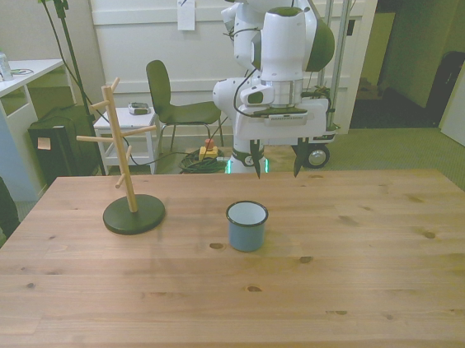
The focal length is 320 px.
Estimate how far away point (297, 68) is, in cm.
62.6
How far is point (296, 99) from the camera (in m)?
0.65
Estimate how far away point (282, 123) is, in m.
0.69
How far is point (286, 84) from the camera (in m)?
0.63
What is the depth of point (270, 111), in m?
0.68
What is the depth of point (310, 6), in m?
0.73
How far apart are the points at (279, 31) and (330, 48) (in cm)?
15.7
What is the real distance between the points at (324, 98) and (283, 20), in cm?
18.5
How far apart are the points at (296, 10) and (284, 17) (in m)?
0.03
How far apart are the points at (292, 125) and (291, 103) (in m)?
0.06
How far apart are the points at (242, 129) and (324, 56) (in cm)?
23.2
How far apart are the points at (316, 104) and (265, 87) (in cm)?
11.7
